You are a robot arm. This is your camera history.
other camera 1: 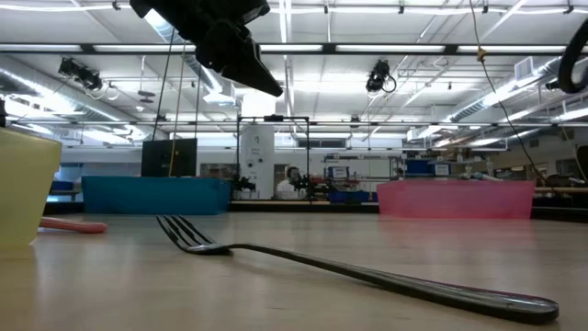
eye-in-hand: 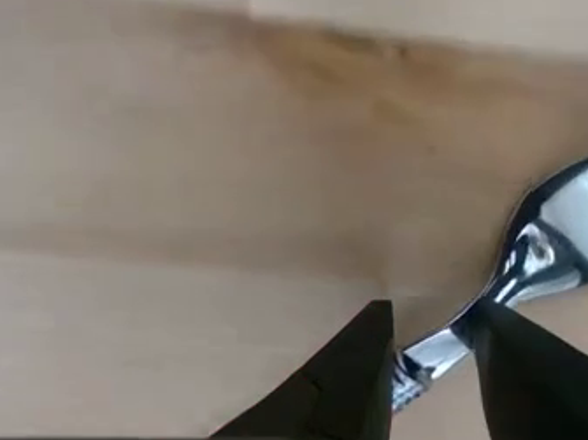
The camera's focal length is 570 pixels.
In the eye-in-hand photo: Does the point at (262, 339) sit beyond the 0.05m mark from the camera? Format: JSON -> {"estimate": true}
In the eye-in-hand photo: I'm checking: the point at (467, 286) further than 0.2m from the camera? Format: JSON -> {"estimate": false}
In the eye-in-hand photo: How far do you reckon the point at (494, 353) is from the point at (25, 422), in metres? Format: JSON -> {"estimate_m": 0.089}
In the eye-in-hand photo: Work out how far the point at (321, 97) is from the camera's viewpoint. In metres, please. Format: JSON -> {"estimate_m": 0.086}
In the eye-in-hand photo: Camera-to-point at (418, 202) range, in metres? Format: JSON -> {"estimate_m": 0.091}
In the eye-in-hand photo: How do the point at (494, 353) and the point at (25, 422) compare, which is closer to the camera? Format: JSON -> {"estimate": "point at (494, 353)"}
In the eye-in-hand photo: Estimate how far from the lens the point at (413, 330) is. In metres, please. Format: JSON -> {"estimate_m": 0.102}
